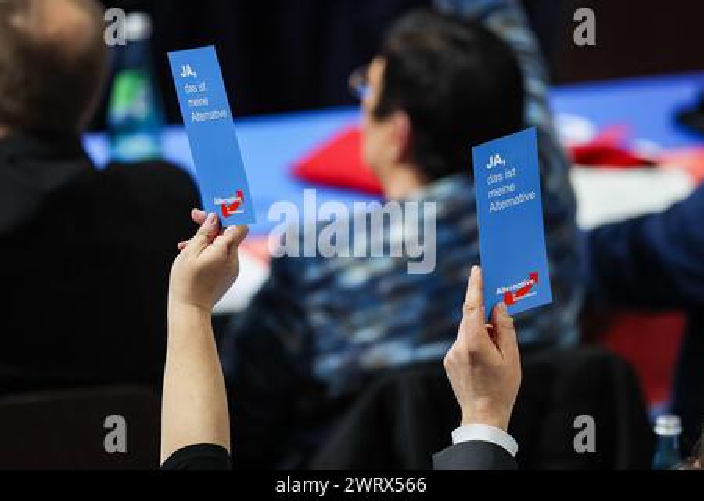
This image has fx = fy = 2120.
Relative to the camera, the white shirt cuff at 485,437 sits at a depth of 223 centimetres.
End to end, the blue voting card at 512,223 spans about 18 centimetres.
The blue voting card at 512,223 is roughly 7 centimetres across.
